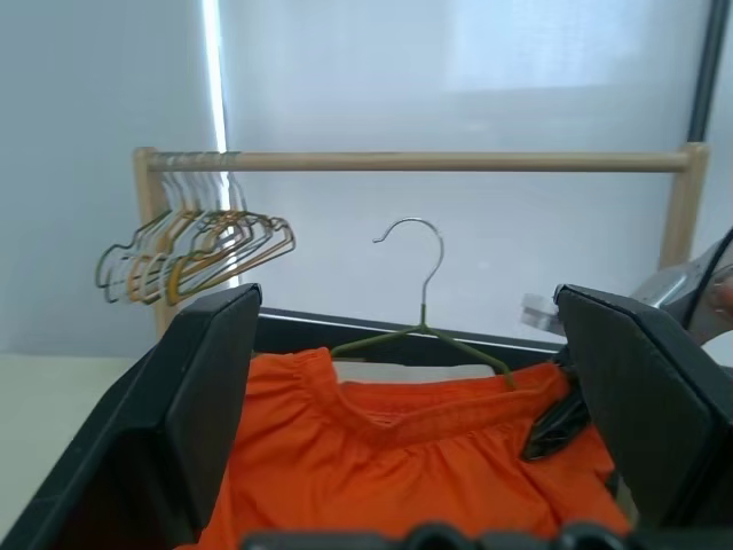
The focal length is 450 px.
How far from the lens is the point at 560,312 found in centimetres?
10.6

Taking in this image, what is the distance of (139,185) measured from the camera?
72.1 centimetres

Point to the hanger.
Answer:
(423, 327)

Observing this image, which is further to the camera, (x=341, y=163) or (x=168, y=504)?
(x=341, y=163)

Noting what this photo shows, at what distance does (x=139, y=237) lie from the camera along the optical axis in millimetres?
705

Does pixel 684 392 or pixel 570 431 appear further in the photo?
pixel 570 431

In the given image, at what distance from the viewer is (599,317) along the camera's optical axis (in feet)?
0.289

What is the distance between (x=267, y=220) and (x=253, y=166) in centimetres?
12.2

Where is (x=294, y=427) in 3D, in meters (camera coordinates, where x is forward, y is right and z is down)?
(0.335, -0.054, 0.115)

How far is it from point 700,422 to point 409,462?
317 millimetres

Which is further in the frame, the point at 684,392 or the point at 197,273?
the point at 197,273

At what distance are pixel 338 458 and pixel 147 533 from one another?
29.2 centimetres

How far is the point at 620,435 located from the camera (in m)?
0.080

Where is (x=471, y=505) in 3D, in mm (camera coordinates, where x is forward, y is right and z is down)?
(328, 76, 171)

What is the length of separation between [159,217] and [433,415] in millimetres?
583

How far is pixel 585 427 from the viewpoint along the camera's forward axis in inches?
13.59

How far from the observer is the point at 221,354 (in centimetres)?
7.7

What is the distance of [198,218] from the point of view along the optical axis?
740mm
